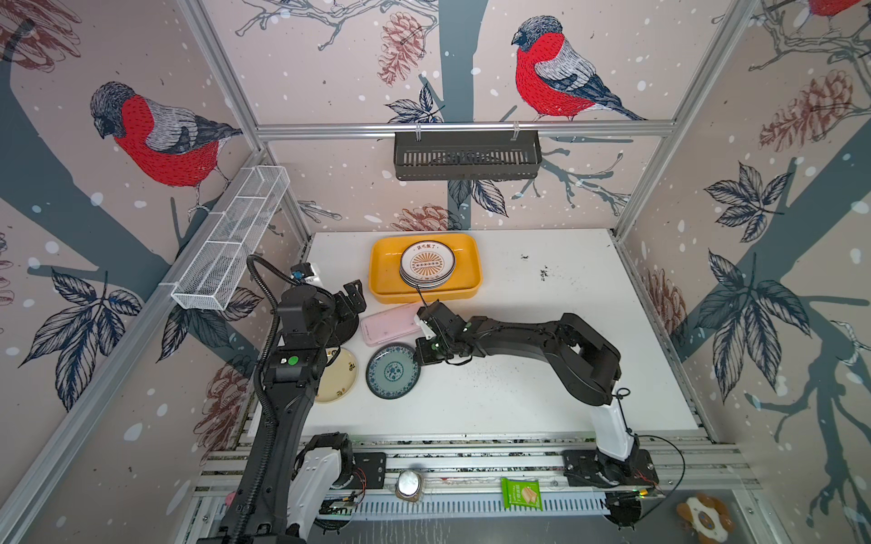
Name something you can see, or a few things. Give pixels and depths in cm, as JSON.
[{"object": "green snack packet", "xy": [518, 493], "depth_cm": 70.3}, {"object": "brown white flower toy", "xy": [710, 521], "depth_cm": 65.6}, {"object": "white wire mesh shelf", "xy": [211, 279], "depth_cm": 71.4}]
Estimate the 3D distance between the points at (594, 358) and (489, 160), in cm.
72.2
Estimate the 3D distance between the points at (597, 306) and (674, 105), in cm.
60.3
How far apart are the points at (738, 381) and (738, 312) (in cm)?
16.4
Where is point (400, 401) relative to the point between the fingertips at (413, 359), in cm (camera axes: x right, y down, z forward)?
-2.8, 9.1, -6.0
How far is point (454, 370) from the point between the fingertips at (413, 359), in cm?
11.4
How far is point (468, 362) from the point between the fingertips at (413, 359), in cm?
18.2
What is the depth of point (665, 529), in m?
0.682
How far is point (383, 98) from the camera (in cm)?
89.8
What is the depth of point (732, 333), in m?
0.766
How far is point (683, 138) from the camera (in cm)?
94.4
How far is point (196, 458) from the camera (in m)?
0.741
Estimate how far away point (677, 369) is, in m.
0.952
